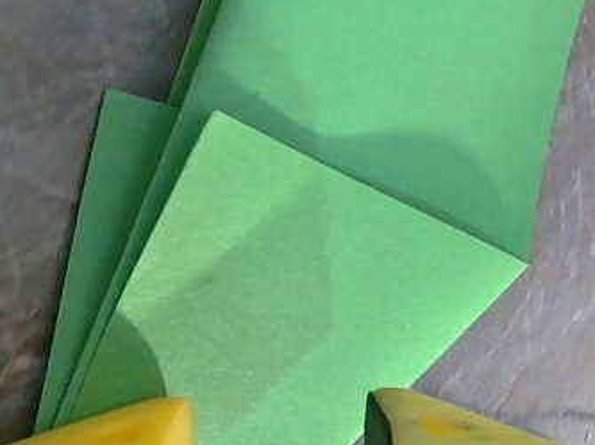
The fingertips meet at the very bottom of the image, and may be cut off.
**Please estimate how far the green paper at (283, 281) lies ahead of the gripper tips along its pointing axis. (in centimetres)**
1.4 centimetres

